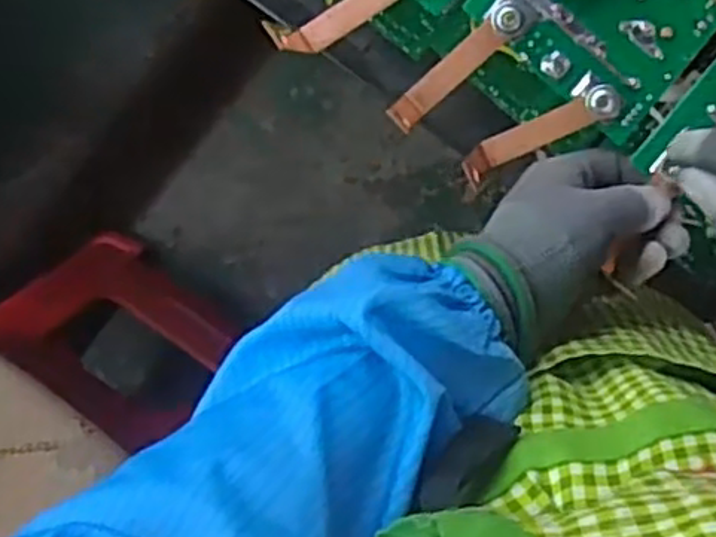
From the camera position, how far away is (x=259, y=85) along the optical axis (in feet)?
4.20

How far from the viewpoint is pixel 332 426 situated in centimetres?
36.2

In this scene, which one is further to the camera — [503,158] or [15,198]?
[15,198]

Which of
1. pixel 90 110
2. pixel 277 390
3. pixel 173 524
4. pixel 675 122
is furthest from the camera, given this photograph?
pixel 90 110

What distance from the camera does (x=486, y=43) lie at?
46.0cm

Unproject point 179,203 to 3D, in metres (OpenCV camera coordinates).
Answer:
(-0.248, -0.096, 1.317)

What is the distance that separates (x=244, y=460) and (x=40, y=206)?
3.487 feet

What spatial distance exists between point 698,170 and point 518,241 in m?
0.10

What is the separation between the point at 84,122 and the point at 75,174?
0.08 metres

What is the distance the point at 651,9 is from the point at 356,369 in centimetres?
24.7

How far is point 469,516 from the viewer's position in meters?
0.24

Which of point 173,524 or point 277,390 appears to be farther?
point 277,390

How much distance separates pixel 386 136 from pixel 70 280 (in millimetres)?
468

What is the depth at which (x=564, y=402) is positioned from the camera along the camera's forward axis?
412 mm

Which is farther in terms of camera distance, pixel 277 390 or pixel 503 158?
pixel 503 158

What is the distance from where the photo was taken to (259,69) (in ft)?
4.16

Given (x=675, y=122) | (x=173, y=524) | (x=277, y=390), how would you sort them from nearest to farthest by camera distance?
(x=173, y=524) < (x=277, y=390) < (x=675, y=122)

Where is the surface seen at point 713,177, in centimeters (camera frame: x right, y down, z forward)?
(17.5, -4.4, 42.5)

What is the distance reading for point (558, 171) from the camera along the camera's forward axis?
0.46 metres

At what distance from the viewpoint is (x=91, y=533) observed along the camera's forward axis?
32.3 cm

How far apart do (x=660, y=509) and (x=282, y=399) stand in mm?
175

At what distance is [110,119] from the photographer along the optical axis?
4.210ft

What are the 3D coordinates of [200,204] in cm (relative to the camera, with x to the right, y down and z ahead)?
(-22.0, -9.5, 132.2)
